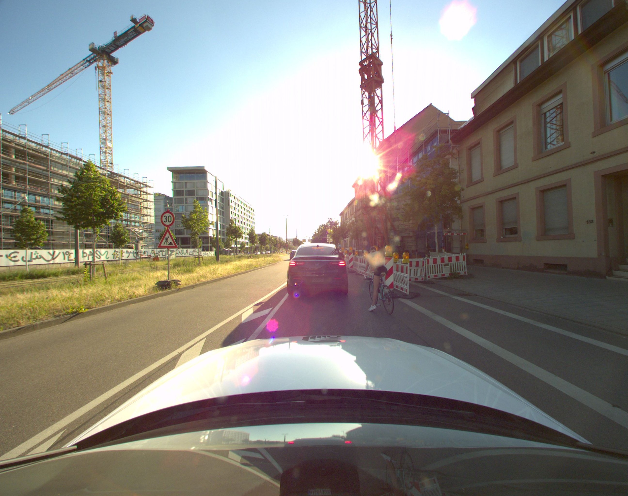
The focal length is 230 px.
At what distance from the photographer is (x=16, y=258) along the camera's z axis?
30684 millimetres

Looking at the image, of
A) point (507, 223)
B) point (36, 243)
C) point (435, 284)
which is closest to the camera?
point (435, 284)

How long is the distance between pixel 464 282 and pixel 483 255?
18.7ft

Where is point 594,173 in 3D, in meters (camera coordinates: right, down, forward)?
(9.84, -2.58, 8.37)

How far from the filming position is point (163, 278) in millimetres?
11182

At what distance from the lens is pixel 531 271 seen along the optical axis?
1076 centimetres

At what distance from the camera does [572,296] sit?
6.34 meters

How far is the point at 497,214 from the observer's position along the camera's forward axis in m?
12.7

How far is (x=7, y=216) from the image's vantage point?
35.3 meters

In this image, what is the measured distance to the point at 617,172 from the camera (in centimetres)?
792

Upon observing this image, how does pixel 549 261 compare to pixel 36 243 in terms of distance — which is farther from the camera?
pixel 36 243

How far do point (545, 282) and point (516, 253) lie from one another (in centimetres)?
392

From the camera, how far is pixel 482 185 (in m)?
13.8

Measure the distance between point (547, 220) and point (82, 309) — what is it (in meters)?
16.3

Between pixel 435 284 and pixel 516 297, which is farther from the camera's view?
pixel 435 284

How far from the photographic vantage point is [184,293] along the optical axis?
8.14m

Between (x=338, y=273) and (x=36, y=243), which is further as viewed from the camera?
(x=36, y=243)

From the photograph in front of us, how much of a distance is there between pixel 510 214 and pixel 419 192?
514 cm

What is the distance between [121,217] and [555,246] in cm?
1981

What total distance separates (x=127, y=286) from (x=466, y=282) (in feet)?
44.0

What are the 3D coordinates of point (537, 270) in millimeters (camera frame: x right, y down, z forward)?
(9851, 1067, 10563)

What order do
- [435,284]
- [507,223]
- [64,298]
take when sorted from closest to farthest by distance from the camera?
[64,298] < [435,284] < [507,223]

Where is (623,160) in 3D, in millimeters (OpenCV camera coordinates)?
(9856, -2734, 7605)
